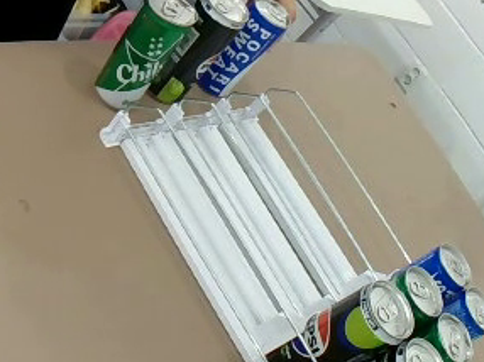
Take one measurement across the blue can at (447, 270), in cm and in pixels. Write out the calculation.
Real span ≈ 5.2 cm
Edges: (431, 250), (463, 290)
Span in pixels = √((463 − 431)² + (290 − 250)²) = 51 px
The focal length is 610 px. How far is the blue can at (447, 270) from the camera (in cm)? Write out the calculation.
Distance from the camera = focal length × real span / span in pixels = 610 × 5.2 / 51 = 62.2 cm
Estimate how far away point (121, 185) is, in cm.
57.6
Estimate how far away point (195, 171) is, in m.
0.64
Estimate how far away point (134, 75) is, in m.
0.59
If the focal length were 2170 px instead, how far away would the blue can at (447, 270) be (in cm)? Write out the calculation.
Distance from the camera = focal length × real span / span in pixels = 2170 × 5.2 / 51 = 221.3 cm
